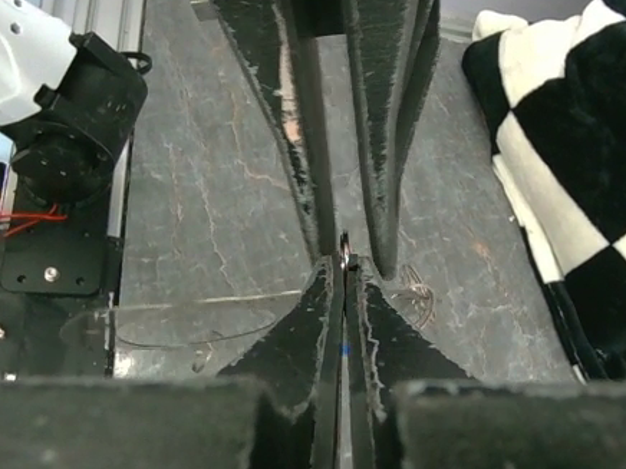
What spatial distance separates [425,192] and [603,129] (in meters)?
0.175

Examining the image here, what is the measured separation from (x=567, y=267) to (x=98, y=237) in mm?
422

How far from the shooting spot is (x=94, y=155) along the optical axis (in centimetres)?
41.2

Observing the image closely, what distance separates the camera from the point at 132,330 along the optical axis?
48.9 centimetres

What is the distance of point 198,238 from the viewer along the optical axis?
1.744ft

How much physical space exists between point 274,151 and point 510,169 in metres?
0.241

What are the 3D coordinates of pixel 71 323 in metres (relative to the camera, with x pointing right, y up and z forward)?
(-0.178, -0.065, 0.477)

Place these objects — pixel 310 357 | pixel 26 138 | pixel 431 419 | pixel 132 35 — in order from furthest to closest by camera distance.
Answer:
pixel 132 35, pixel 26 138, pixel 310 357, pixel 431 419

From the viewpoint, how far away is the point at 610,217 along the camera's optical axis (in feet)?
1.746

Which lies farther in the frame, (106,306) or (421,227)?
(421,227)

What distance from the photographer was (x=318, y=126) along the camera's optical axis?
15.6 cm

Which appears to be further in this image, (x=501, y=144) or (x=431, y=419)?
(x=501, y=144)

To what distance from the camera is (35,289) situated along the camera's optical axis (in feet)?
1.545

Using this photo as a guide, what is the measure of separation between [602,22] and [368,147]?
0.505 metres

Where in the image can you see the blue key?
[345,260]

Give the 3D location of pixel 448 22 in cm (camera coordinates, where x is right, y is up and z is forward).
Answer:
(16.5, 25.7, 72.9)

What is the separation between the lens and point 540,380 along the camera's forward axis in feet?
1.861

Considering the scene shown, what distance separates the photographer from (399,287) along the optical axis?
56.6 centimetres
